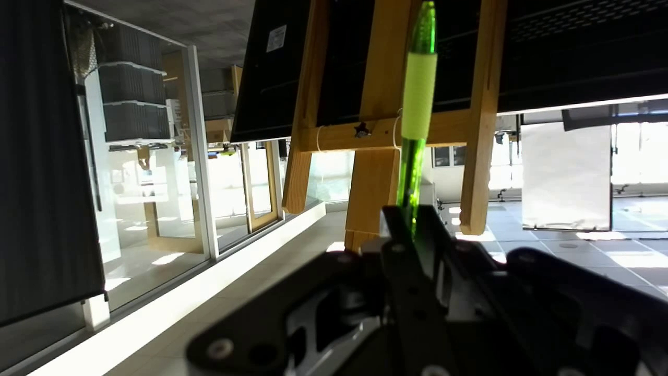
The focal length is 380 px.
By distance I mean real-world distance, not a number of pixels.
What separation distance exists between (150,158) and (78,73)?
3.683 ft

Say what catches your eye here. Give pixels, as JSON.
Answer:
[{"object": "slim bright-green pen", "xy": [419, 98]}]

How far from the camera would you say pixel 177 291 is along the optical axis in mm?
3235

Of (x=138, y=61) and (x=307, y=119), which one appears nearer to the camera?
(x=307, y=119)

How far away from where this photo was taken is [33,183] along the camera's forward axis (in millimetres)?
1889

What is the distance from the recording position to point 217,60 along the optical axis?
439.7cm

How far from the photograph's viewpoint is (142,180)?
371.1 cm

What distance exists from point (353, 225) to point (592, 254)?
5.29 meters

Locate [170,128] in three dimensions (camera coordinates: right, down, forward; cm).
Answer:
(-161.2, -59.6, 372.3)

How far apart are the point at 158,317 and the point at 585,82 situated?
127.33 inches

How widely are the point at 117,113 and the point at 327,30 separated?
108.55 inches

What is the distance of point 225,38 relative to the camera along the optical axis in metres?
3.71

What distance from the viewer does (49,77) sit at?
6.599 ft

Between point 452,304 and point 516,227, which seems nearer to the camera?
point 452,304

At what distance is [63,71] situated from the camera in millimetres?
2094

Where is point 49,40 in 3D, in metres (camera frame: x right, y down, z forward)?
(-1.515, -0.784, 2.025)

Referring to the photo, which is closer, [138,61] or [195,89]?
[138,61]

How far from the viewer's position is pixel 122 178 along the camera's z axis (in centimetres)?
345.9
